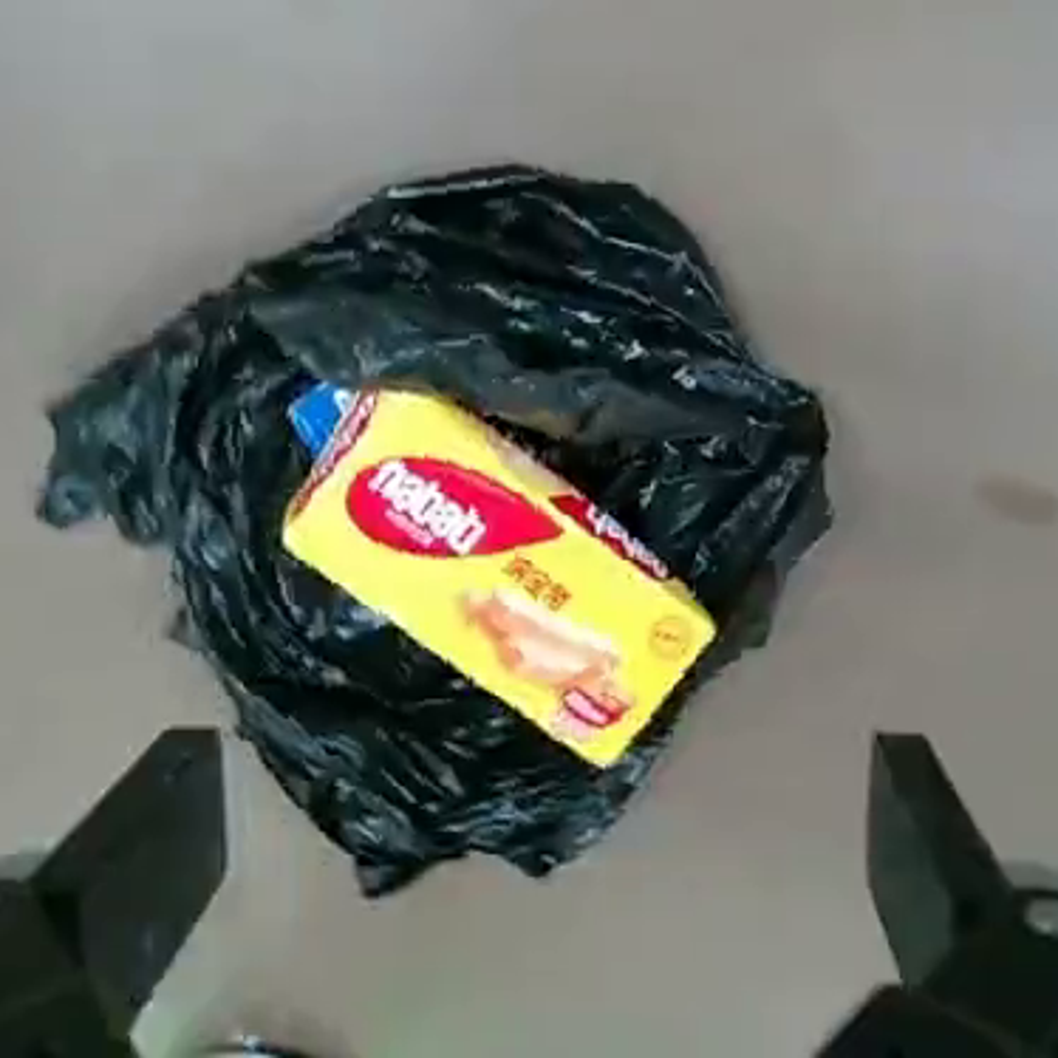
Hey, how wide's the yellow packet at x=507, y=581? Answer in centimetres. Return JSON.
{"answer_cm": 10.4}
Checking: how far is the yellow packet at x=507, y=581 from my camera right now? Answer in centimetres. Return JSON.
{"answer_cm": 53.3}
What's the camera depth reading for the blue packet at x=315, y=411? Answer in centimetres. Return JSON.
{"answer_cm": 54.1}
How far is the blue packet at x=315, y=411 located from the yellow packet at x=507, y=581? Answer in centimetres. Return JSON.
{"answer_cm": 12.6}
Estimate the actual length of the yellow packet at x=507, y=581. Answer in centimetres. Return JSON.
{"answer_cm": 21.0}
